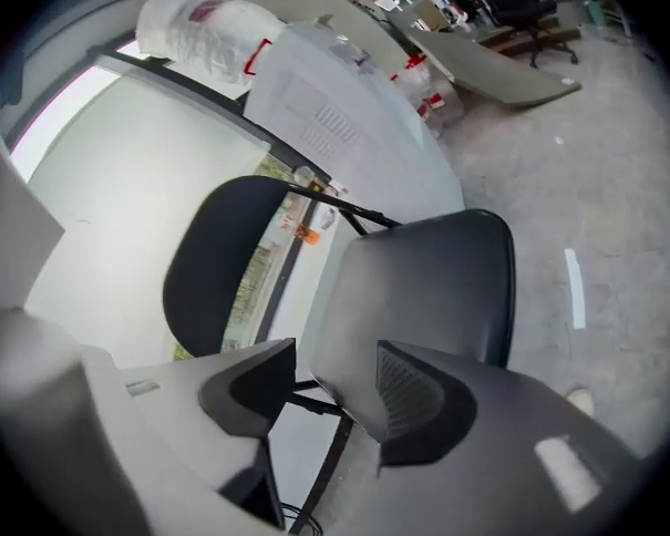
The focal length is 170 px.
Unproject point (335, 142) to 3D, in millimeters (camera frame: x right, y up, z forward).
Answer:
(-1, 327, 372)

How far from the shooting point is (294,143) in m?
0.40

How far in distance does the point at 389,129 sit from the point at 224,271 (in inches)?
19.11

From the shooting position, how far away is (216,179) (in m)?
0.65

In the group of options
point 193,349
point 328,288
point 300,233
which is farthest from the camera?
point 300,233

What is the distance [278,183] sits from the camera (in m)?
0.35

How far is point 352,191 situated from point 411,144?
240 mm

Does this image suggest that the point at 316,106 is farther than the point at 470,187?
No

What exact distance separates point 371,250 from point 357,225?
10.8 cm

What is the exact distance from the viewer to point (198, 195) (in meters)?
0.60

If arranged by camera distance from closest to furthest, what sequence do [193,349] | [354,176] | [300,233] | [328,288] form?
[193,349], [354,176], [328,288], [300,233]

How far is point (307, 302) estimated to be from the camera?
22.02 inches

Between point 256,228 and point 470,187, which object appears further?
point 470,187

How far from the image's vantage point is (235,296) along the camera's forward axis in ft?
1.06

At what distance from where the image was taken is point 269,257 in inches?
33.02

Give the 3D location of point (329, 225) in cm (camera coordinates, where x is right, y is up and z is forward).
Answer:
(-2.3, 17.4, 67.0)

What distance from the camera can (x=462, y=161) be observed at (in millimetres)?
647

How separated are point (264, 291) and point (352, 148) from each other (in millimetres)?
725

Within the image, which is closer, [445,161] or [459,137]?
[445,161]

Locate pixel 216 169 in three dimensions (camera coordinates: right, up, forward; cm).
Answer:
(-58.4, 47.2, 64.8)

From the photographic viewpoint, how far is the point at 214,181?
64.6cm

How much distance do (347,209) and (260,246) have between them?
0.60m

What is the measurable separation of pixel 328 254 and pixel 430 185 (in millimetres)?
394
